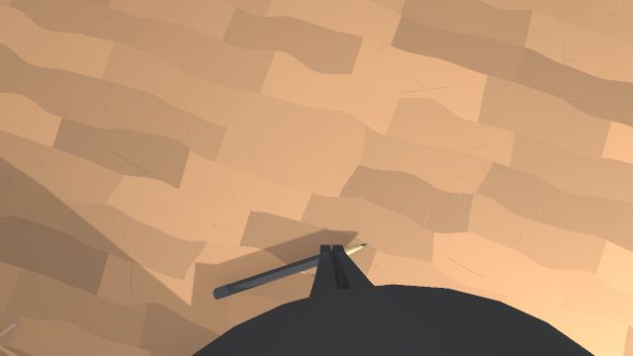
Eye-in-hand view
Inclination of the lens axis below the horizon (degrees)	88 deg
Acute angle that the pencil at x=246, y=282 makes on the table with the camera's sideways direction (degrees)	18 deg
